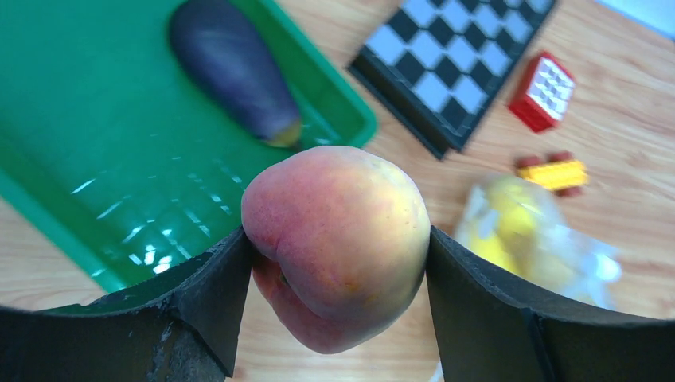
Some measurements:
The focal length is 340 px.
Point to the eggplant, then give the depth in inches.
(232, 67), 10 inches

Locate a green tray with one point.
(72, 159)

